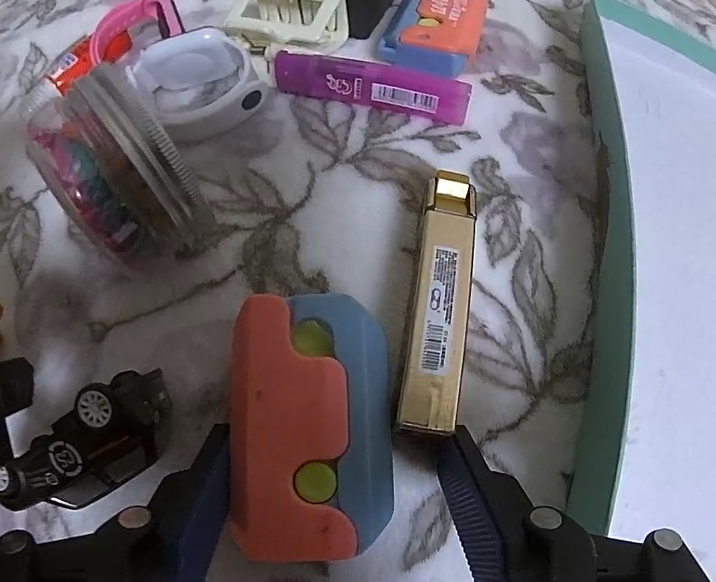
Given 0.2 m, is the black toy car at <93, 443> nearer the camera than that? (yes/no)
Yes
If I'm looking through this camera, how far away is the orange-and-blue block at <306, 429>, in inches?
4.1 in
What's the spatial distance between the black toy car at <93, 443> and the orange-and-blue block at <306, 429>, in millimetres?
58 mm
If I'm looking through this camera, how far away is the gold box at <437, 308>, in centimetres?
11.8 cm
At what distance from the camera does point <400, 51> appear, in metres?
0.170 m
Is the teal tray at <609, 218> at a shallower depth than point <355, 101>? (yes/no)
Yes
